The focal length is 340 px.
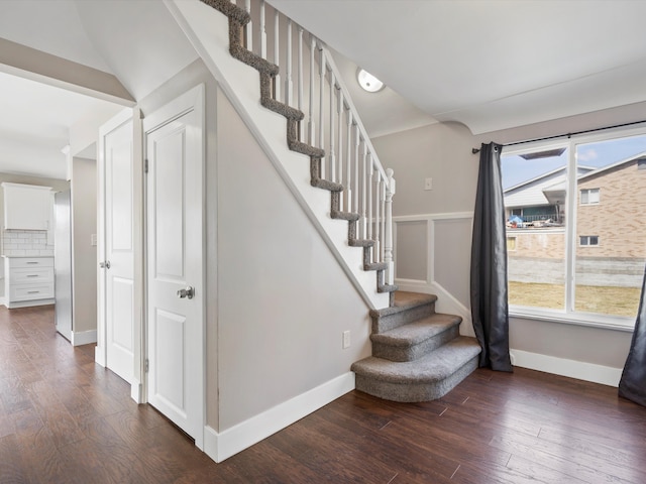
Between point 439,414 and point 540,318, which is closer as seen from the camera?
point 439,414

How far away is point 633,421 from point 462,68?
2556 millimetres

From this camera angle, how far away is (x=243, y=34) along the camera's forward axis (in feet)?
6.07

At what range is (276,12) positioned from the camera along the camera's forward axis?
2.04 meters

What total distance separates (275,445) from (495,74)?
2811mm

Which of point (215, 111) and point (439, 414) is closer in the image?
point (215, 111)

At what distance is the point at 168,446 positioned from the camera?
185 centimetres

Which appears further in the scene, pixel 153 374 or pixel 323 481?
pixel 153 374

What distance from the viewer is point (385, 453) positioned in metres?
1.80

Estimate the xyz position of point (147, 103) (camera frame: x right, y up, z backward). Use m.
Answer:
(-1.19, 0.94, -2.30)

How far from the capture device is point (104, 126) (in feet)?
9.63

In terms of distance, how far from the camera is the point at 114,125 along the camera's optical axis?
2.77 m

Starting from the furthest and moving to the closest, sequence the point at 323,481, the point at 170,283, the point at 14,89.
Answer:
the point at 14,89, the point at 170,283, the point at 323,481

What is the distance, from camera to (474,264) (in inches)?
123

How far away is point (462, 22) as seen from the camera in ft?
6.22

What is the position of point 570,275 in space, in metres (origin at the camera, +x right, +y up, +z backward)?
(2.13, -0.29, -2.91)

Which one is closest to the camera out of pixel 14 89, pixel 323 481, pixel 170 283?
pixel 323 481

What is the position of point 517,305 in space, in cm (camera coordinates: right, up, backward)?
(183, -59, -318)

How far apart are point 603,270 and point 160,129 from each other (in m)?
3.51

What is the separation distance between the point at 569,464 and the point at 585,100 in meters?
2.58

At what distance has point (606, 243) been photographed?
275cm

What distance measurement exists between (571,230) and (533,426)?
170 centimetres

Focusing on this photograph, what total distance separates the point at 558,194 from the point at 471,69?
1.43 m
